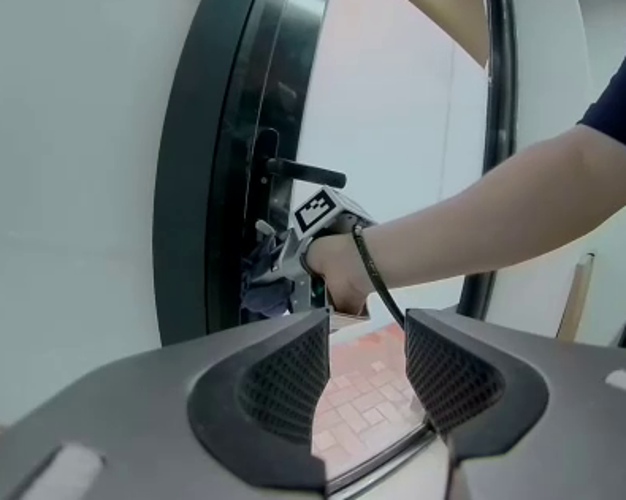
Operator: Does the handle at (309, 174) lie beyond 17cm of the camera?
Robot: Yes
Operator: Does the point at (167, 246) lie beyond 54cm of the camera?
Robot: No
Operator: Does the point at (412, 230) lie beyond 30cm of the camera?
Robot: No
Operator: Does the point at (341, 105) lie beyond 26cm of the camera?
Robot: Yes
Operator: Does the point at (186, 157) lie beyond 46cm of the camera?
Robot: No
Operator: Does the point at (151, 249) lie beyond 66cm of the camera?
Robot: No
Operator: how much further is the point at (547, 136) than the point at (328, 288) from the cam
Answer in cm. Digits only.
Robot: 26.0
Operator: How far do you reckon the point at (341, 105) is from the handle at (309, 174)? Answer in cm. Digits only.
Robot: 18.0
